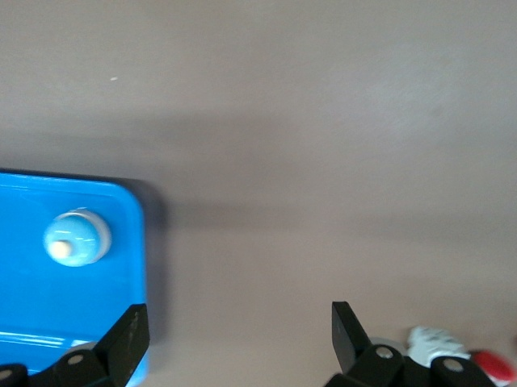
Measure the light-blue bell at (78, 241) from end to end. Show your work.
True span ≈ 6.2 cm
Edge pixels: (66, 213), (88, 264)
Apparent span = √((88 − 66)² + (264 − 213)²) = 56 px
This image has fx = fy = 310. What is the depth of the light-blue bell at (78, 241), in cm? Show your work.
Depth = focal length × true span / apparent span = 310 × 6.2 / 56 = 34.3 cm
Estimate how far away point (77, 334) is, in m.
0.404
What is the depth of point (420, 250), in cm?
34.1
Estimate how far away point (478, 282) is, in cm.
34.5
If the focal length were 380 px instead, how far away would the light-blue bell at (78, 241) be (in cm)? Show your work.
Depth = focal length × true span / apparent span = 380 × 6.2 / 56 = 42.1 cm
